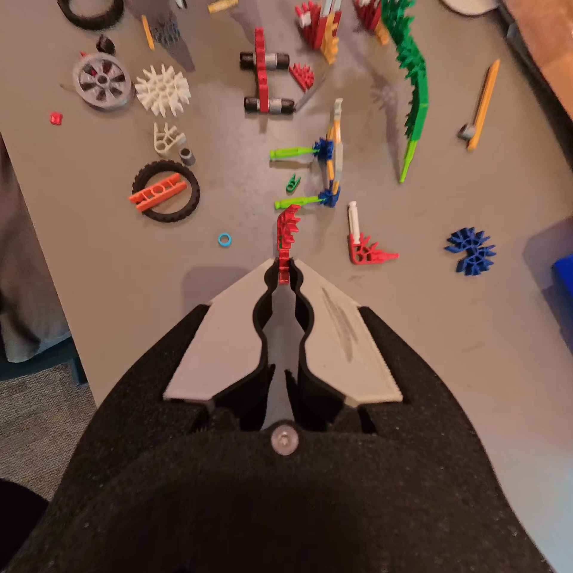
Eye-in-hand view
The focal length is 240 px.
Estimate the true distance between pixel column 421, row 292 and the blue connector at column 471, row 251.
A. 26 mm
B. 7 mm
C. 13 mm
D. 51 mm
D
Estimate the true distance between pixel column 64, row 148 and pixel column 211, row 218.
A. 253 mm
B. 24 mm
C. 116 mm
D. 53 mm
C
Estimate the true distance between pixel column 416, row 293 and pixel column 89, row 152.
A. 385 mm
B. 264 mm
B
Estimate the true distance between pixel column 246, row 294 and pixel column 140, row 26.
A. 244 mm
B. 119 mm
A
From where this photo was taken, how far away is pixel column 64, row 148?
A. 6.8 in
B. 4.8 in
A
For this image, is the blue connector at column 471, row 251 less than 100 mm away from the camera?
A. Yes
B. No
B
